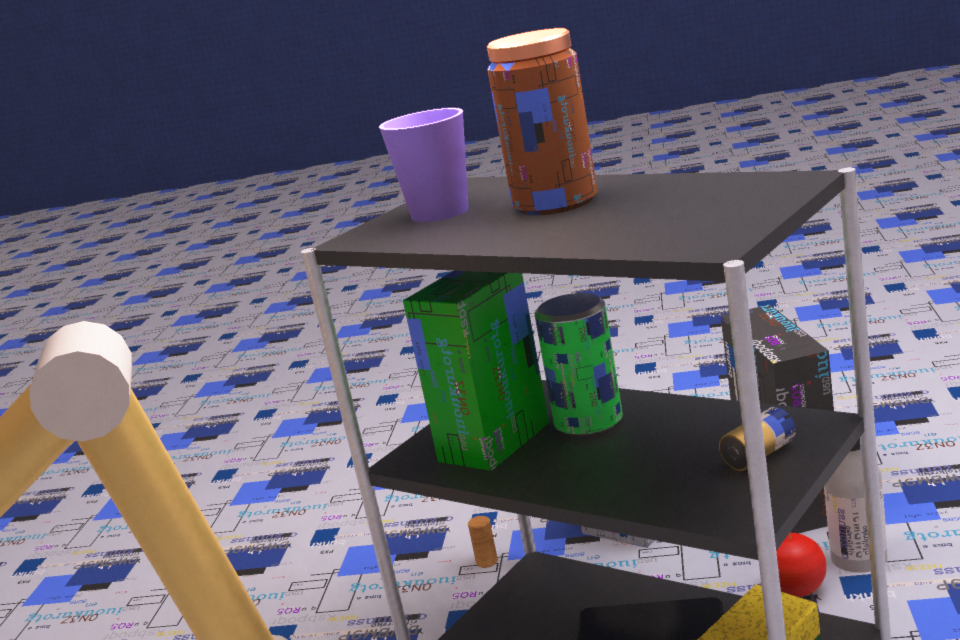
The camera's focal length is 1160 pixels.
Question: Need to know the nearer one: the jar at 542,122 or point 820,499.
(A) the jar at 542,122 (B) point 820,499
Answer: (A) the jar at 542,122

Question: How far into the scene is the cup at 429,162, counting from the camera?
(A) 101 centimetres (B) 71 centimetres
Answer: (A) 101 centimetres

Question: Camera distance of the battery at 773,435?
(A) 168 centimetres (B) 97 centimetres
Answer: (B) 97 centimetres

